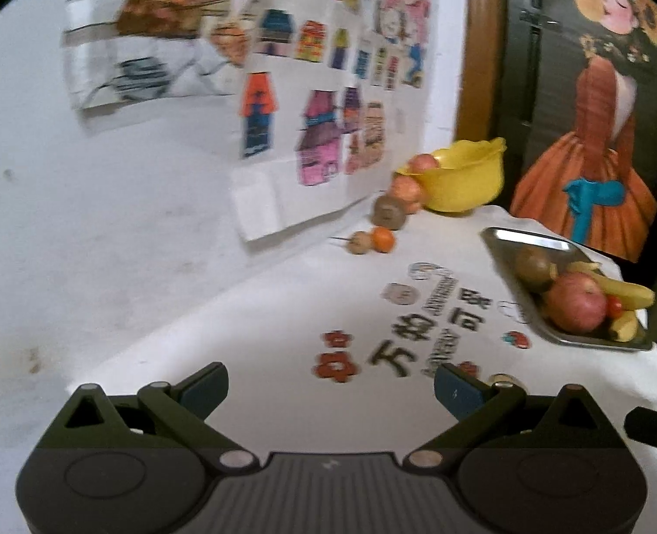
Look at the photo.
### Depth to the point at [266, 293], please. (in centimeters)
roughly 29.6 cm

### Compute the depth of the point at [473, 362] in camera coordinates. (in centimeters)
roughly 23.7 cm

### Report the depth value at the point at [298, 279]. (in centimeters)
roughly 32.5 cm

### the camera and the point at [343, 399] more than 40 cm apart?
no

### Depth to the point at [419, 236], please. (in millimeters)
roughly 464 mm

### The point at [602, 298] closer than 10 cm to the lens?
no

